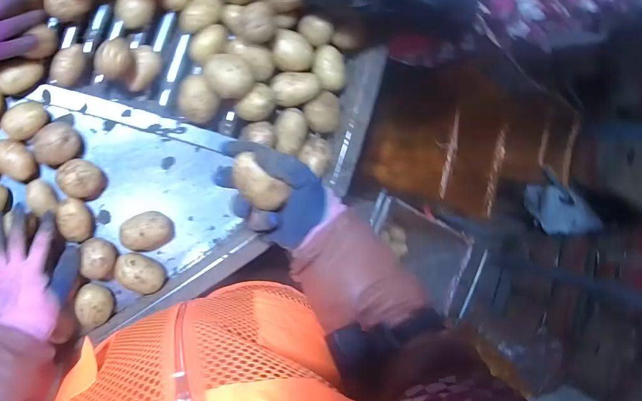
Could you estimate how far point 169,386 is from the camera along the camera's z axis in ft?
0.722

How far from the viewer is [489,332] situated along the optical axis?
1.583m

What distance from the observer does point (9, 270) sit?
1.154 ft

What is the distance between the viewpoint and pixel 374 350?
0.360 metres

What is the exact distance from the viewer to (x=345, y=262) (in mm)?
385

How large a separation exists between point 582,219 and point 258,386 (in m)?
1.797

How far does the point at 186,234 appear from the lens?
0.516 m

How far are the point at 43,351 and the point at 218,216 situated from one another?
29.4 centimetres

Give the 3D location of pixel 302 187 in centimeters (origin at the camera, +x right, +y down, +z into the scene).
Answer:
(-1.8, -1.3, 39.2)

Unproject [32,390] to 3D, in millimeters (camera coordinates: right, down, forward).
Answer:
(-286, 200, 286)

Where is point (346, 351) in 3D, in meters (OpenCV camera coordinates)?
(0.029, 0.140, 0.351)

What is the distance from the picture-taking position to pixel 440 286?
836mm

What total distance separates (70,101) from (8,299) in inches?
10.69

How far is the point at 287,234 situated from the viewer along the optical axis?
0.419 metres

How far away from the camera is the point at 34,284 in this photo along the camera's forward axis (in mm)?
358
